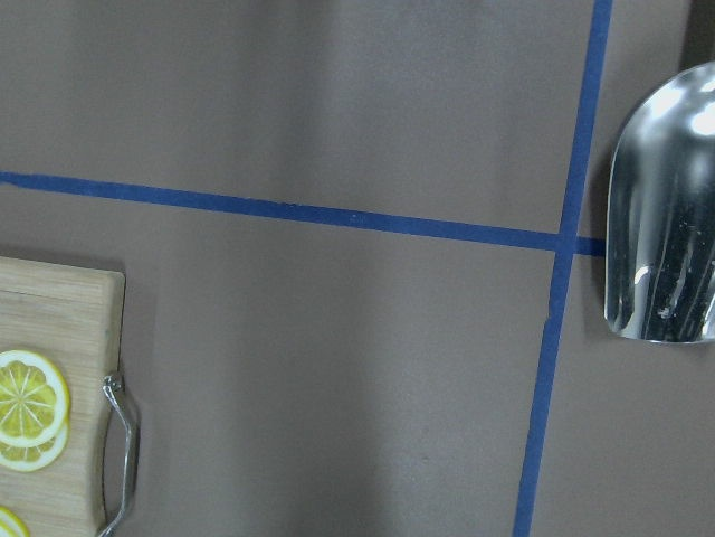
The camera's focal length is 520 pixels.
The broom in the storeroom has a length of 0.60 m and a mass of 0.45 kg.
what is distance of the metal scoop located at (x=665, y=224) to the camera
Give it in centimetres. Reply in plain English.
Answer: Seen from the camera, the metal scoop located at (x=665, y=224) lies at a depth of 26.9 cm.
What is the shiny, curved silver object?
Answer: A metal scoop
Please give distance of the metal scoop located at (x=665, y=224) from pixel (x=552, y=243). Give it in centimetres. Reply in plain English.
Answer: The real-world distance between the metal scoop located at (x=665, y=224) and pixel (x=552, y=243) is approximately 5.6 cm.
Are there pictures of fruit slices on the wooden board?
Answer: Yes, there are lemon slices shown on the board.
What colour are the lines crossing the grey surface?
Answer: Blue
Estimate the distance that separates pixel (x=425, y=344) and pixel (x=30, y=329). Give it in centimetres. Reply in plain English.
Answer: A straight line from pixel (x=425, y=344) to pixel (x=30, y=329) would be 23.3 cm long.
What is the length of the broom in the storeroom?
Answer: The broom in the storeroom is 0.60 m long.
